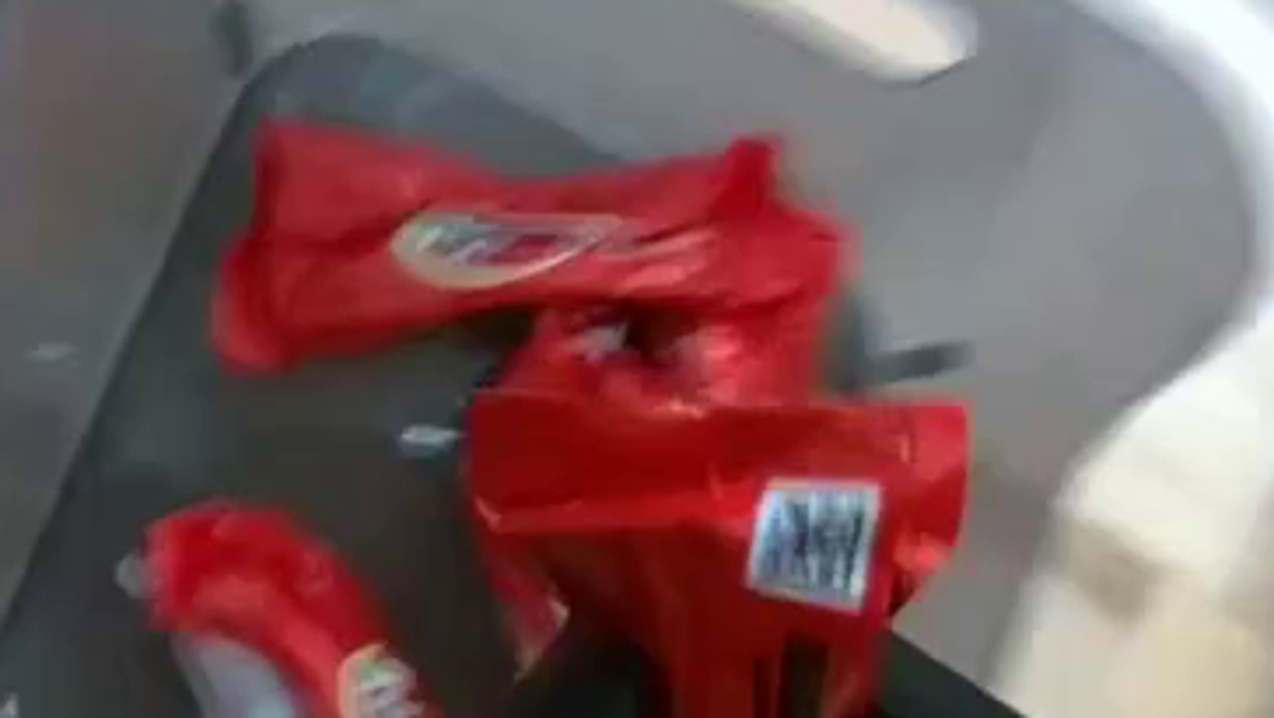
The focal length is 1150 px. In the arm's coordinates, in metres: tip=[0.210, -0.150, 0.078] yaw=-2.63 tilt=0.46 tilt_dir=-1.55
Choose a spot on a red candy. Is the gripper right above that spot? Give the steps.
Red candy: pixel (729, 562)
Where the gripper would land: (575, 603)
Error right in the picture ≈ -0.009 m (measured in the arm's xy plane; from this camera angle, the point appears right of the landing spot)
Error up in the picture ≈ 0.011 m
Picture right, in the arm's axes = (cos(yaw), sin(yaw)) = (cos(-2.63), sin(-2.63)) = (-0.872, -0.490)
Picture up, in the arm's axes = (-sin(yaw), cos(yaw)) = (0.490, -0.872)
Move = error right × picture right + error up × picture up = -0.009 × (-0.872, -0.490) + 0.011 × (0.490, -0.872) = (0.013, -0.005) m
Target = tip + move = (0.210, -0.150) + (0.013, -0.005) = (0.223, -0.155) m
Length of the move = √(0.013² + (-0.005)²) = 0.014 m
Lined up (within 0.02 m)? 0.014 < 0.02, so yes
